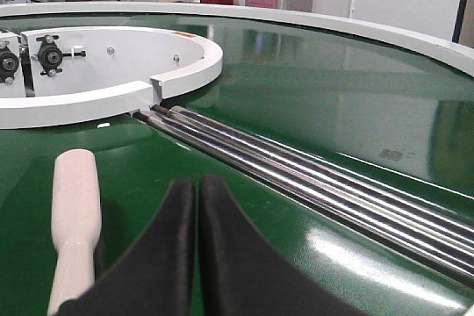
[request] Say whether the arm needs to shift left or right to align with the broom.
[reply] Left
